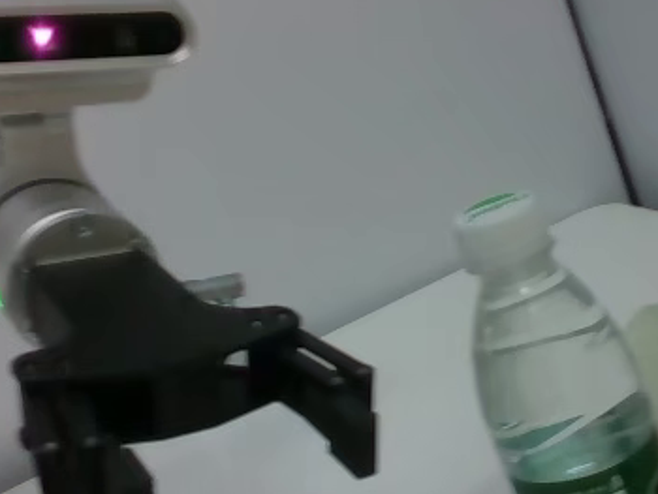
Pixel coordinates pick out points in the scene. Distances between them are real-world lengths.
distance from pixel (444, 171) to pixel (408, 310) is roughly 4.6 inches
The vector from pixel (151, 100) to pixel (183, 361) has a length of 19.3 inches.
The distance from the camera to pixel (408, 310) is 34.2 inches.
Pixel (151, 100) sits 32.6 inches from the camera.
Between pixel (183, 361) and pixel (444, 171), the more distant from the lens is pixel (444, 171).
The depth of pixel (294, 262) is 34.5 inches.
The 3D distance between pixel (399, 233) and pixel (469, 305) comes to 3.8 inches.
